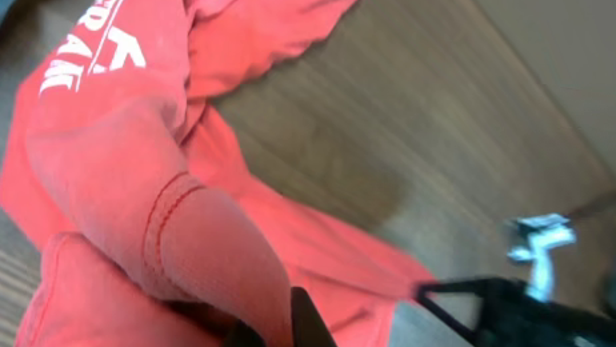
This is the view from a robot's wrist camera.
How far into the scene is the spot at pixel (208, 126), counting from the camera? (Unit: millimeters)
352 mm

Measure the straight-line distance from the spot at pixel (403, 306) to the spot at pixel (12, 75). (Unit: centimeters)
42 cm

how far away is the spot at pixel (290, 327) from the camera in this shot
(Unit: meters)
0.08 m

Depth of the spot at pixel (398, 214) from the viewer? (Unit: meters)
0.48 m

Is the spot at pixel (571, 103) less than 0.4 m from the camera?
nope

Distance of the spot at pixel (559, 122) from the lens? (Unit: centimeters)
67 cm

